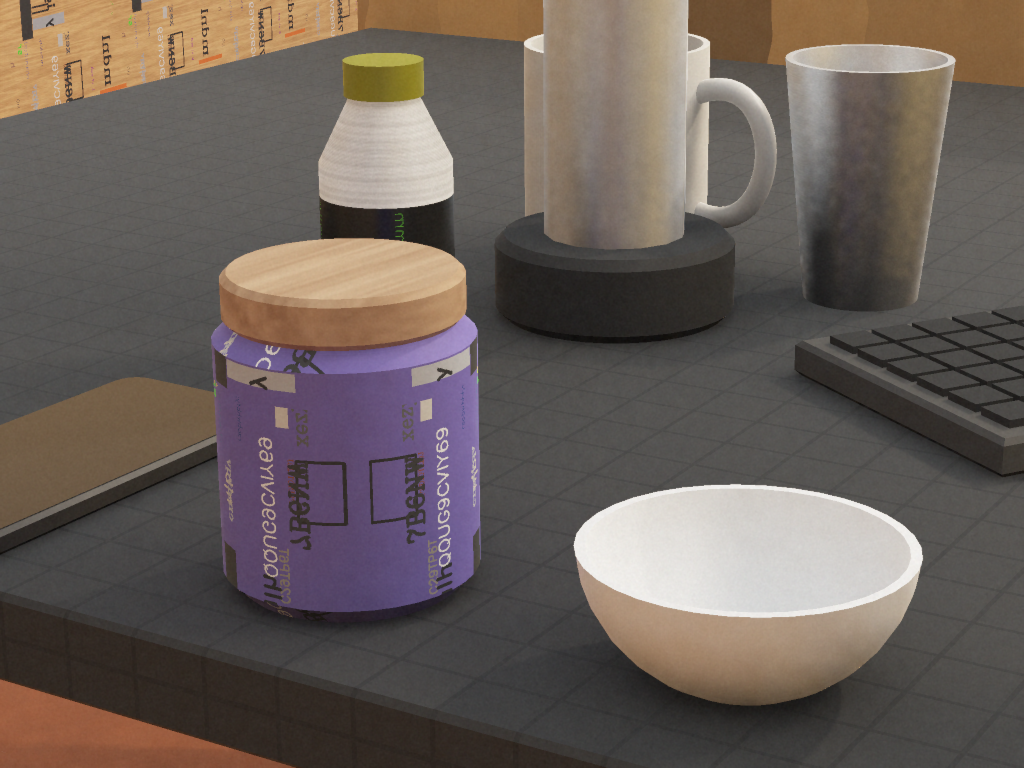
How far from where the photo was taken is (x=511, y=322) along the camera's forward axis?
3.032 feet

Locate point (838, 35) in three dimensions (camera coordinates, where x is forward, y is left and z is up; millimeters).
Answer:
(1479, -219, 234)

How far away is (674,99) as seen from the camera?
0.896 metres

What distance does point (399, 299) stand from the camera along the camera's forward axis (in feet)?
2.010

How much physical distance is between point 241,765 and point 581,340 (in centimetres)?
106.5

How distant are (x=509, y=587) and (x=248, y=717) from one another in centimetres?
9.1

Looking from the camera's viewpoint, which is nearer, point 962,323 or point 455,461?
point 455,461

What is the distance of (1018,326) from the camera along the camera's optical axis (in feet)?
2.813

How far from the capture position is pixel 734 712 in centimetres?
58.3

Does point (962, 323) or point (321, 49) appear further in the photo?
point (321, 49)

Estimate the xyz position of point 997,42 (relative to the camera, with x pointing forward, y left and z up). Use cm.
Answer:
(142.4, -31.3, 22.0)

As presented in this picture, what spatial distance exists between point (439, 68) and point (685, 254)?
64.3 cm

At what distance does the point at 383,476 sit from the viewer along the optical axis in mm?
622

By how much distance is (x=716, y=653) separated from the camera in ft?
1.832

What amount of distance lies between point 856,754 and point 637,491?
0.633 ft

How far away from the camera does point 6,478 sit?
732 millimetres

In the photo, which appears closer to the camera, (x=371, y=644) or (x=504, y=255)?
(x=371, y=644)
